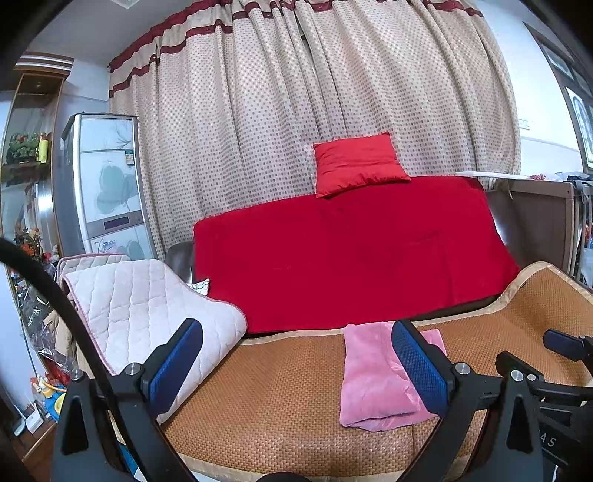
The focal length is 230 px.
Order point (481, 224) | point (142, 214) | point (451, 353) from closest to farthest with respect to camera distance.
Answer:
point (451, 353) → point (481, 224) → point (142, 214)

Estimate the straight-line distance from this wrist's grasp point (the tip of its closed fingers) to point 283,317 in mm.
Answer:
665

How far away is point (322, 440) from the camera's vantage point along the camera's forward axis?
302mm

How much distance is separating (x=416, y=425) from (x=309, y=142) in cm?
98.5

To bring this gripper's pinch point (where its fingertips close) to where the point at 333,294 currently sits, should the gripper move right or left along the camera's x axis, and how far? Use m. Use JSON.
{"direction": "right", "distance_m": 0.128}

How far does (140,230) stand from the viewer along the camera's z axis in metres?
1.039

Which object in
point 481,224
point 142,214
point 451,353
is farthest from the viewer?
point 142,214

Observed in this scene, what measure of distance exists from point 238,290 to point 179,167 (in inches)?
26.09

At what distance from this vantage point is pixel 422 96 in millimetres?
715

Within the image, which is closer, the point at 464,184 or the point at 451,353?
the point at 451,353

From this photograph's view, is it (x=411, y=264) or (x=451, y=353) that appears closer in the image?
(x=451, y=353)

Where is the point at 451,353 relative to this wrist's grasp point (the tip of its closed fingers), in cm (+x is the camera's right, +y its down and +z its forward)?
(39.3, 21.8, 30.1)

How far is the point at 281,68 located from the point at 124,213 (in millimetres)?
1038

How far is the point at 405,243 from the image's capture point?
74.2 centimetres

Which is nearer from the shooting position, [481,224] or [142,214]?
[481,224]

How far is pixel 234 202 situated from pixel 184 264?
1.257 ft

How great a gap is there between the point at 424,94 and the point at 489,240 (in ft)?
2.253

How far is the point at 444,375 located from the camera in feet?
0.214

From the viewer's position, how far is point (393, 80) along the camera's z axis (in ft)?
2.380

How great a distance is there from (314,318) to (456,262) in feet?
1.830

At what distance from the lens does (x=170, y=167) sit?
93.7cm

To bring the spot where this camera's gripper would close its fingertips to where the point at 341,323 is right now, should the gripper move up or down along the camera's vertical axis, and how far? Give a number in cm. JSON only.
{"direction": "down", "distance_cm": 19.9}

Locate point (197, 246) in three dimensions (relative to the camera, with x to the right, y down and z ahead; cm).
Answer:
(-44.0, -2.8, 95.6)

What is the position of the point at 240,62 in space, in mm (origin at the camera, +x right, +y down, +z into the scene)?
(-238, -823, 704)

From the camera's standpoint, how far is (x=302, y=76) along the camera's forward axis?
0.751 meters

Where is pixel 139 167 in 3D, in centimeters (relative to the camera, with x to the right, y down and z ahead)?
(-83.6, -45.9, 94.5)

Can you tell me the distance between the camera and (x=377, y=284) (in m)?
0.730
